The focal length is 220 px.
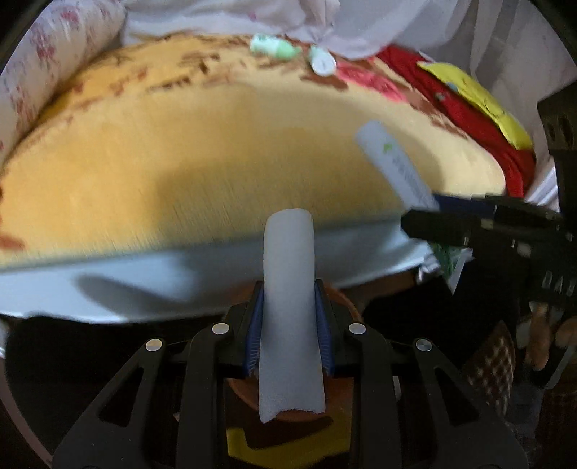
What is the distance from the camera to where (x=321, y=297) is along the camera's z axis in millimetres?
100

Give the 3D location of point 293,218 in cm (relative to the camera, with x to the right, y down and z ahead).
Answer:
(0.1, -0.9, 12.7)

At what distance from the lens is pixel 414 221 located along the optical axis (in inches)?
4.14

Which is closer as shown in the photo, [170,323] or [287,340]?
[287,340]

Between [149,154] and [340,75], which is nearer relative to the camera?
[149,154]

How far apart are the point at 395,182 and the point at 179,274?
0.271 metres

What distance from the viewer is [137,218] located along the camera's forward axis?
0.120 m

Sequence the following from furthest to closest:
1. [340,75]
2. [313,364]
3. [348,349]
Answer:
[340,75] → [313,364] → [348,349]

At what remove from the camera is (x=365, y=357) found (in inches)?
2.40

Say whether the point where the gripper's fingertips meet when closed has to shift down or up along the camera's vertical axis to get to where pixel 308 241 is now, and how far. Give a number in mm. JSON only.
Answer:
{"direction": "up", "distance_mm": 31}

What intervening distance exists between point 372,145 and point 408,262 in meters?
0.623

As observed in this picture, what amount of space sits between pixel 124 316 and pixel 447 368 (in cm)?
55.5

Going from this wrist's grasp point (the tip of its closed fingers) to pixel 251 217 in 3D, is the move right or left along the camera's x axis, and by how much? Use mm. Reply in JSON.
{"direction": "left", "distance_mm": 27}

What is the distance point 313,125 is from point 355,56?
1.832 ft

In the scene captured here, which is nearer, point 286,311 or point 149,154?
point 286,311

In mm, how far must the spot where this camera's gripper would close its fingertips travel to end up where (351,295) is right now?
518

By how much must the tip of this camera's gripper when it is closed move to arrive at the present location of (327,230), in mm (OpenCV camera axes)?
(34, -38, 71)

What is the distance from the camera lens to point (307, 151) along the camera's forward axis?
0.151m

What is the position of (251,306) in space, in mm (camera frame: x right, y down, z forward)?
(-17, 31, 92)

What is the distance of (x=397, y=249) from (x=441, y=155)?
10.91 inches

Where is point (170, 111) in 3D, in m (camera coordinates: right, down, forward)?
(-0.103, -0.105, 0.148)

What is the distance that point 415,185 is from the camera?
11.1 cm

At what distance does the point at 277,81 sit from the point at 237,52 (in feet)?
0.538

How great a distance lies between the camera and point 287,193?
15.3 cm

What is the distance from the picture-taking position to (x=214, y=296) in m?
0.381

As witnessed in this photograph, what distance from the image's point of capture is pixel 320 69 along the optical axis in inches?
12.92

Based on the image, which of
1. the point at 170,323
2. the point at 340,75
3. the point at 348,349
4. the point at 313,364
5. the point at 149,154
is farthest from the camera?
the point at 170,323
